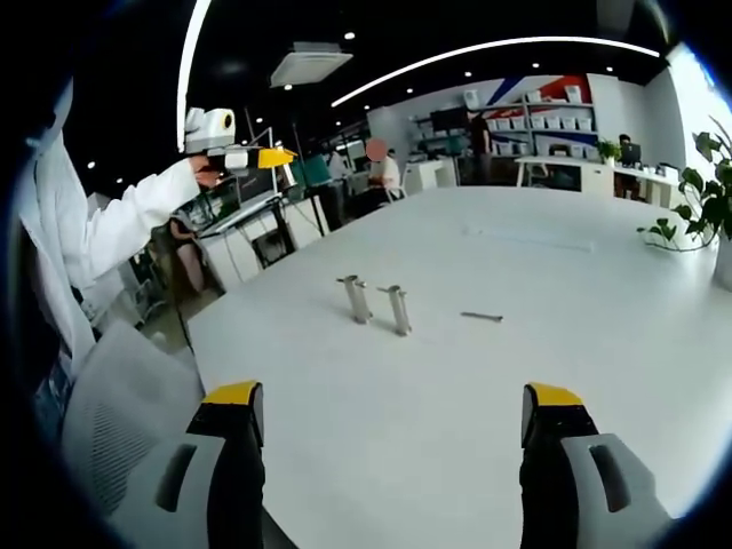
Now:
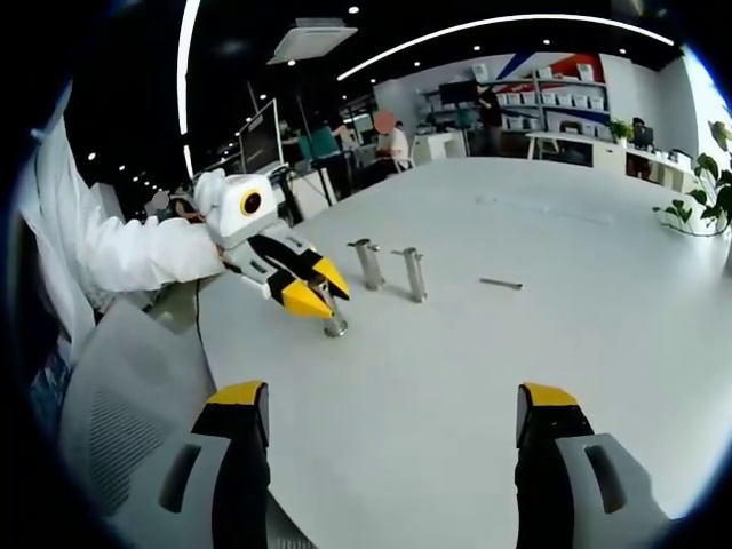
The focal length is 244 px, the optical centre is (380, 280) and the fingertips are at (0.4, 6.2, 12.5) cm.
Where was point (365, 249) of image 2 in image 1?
[353, 286]
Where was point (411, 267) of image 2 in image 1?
[395, 303]
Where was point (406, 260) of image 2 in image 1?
[391, 297]
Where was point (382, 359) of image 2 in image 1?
[369, 389]
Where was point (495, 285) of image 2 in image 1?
[477, 318]
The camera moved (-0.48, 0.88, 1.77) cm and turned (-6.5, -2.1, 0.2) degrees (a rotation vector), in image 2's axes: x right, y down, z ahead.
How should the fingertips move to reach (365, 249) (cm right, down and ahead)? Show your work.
Same point in image 1: (353, 286)
Lens distortion: small
Corrected for the turn = (353, 286) rotated by (6.5, 2.1, -0.2) degrees = (362, 258)
Disparity in y = 258 - 249 = 9 px, too small to triangulate
Estimated depth ≈ 28.0 cm
Right of the camera = (x - centre x) · depth / focal length = (365 - 380) · 28.0 / 244 = -1.7 cm
Down from the camera = (y - centre y) · depth / focal length = (249 - 280) · 28.0 / 244 = -3.6 cm
Offset = (right, down, depth) - fingertips = (-1.7, -3.6, 28.0) - (0.4, 6.2, 12.5) = (-2.1, -9.8, 15.5) cm
Between the fingers? no
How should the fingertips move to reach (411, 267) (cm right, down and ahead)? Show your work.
Same point in image 1: (395, 303)
Lens distortion: small
Corrected for the turn = (395, 303) rotated by (6.5, 2.1, -0.2) degrees = (404, 275)
Disparity in y = 275 - 267 = 8 px, too small to triangulate
Estimated depth ≈ 24.7 cm
Right of the camera = (x - centre x) · depth / focal length = (411 - 380) · 24.7 / 244 = 3.1 cm
Down from the camera = (y - centre y) · depth / focal length = (267 - 280) · 24.7 / 244 = -1.3 cm
Offset = (right, down, depth) - fingertips = (3.1, -1.3, 24.7) - (0.4, 6.2, 12.5) = (2.7, -7.5, 12.2) cm
Between the fingers? no
